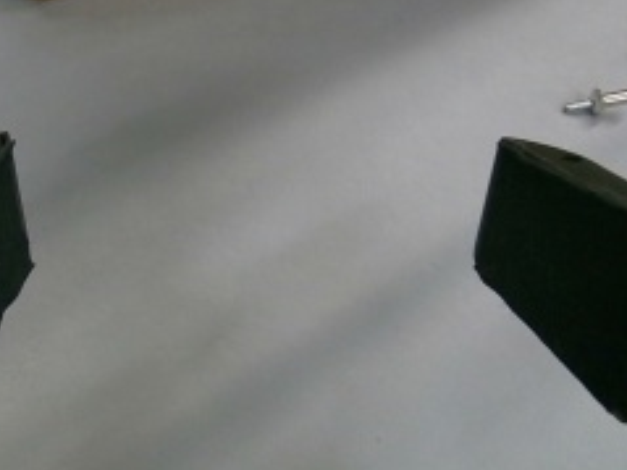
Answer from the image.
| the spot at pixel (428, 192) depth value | 7.2 in. |
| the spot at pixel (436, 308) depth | 6.5 in. |
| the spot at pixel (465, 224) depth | 7.0 in. |
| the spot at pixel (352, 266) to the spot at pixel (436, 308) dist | 1.0 in. |
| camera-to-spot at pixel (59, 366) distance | 5.6 in. |
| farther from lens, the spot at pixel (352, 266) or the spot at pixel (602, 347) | The spot at pixel (352, 266). |
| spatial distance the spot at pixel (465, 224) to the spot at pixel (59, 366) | 4.8 in. |
